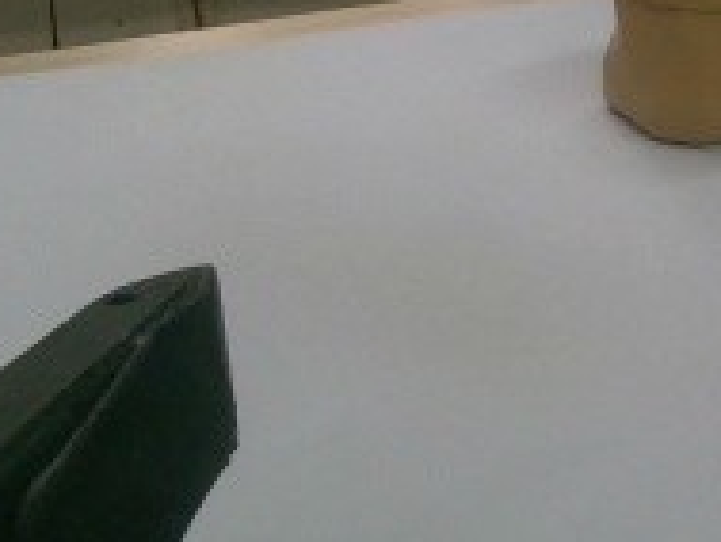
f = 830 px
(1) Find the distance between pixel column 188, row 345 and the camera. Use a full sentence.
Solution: In camera coordinates, pixel column 188, row 345 has a depth of 8.8 centimeters.
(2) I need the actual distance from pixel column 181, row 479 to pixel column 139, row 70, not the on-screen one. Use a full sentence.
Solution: The segment joining pixel column 181, row 479 and pixel column 139, row 70 has a length of 36.4 centimeters.
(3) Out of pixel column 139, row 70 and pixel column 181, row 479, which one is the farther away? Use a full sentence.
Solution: Comparing pixel column 181, row 479 and pixel column 139, row 70, the more distant object is pixel column 139, row 70.
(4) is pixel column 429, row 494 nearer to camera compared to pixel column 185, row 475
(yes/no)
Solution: no
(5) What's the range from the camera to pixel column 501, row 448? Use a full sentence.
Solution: From the viewpoint of this photo, pixel column 501, row 448 is 20.4 centimeters away.
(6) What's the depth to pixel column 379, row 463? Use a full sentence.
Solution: The z-distance from the camera to pixel column 379, row 463 is 20.4 centimeters.
